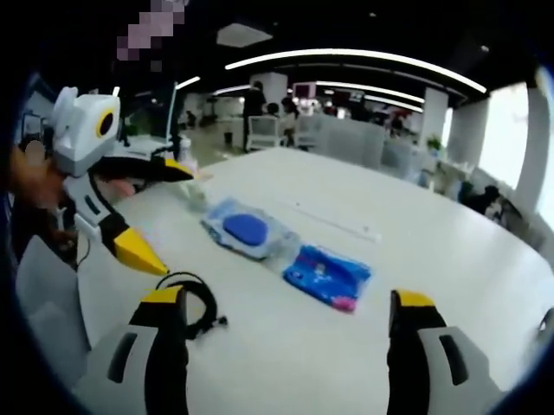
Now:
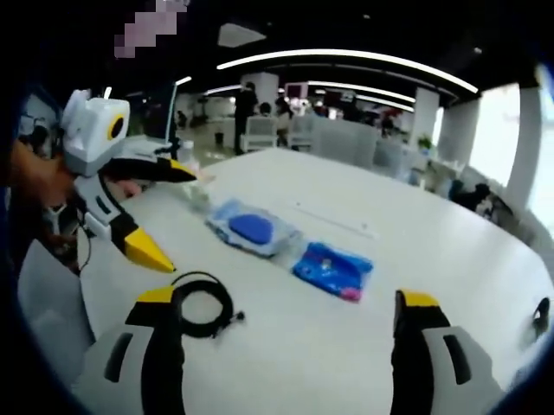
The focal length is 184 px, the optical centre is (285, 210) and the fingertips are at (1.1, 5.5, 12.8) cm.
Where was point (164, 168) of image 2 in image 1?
[158, 166]
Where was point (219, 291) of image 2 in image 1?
[204, 292]
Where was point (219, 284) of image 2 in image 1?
[204, 284]
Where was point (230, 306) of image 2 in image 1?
[214, 308]
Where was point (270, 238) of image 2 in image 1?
[264, 239]
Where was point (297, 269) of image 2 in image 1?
[288, 273]
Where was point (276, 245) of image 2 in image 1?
[269, 247]
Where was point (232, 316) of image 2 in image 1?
[215, 320]
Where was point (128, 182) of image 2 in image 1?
[122, 182]
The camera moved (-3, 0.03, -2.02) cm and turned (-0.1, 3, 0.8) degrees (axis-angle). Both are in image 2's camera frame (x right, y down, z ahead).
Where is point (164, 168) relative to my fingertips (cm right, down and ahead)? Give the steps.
Match in image 1: (158, 166)
Lens distortion: too large to triangulate
Depth by eye: about 19.7 cm
Right of the camera: about -15.7 cm
Down from the camera: about -5.5 cm
Offset = (right, down, depth) - fingertips = (-15.7, -5.5, 19.7) - (1.1, 5.5, 12.8) = (-16.8, -11.0, 6.9) cm
If I closed now, would that point be between the fingertips? no
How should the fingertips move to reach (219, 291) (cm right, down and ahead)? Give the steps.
Match in image 1: (204, 292)
Lens distortion: too large to triangulate
Depth by eye: about 25.8 cm
Right of the camera: about -10.4 cm
Down from the camera: about 12.9 cm
Offset = (right, down, depth) - fingertips = (-10.4, 12.9, 25.8) - (1.1, 5.5, 12.8) = (-11.5, 7.4, 13.0) cm
If I closed now, would that point be between the fingertips? no
